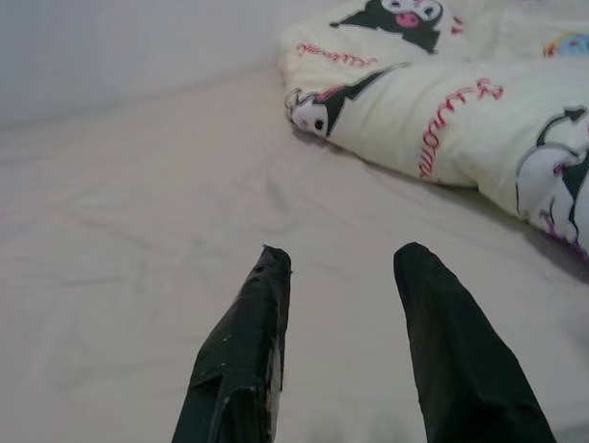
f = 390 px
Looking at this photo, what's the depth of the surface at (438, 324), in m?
0.074 m.

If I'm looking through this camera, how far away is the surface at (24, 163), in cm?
78.5 cm.

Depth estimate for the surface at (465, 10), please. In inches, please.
29.0 in.

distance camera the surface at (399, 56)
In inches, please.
26.5 in.

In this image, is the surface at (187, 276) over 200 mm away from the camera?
Yep.

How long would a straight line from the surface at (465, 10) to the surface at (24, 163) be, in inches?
35.6 in.

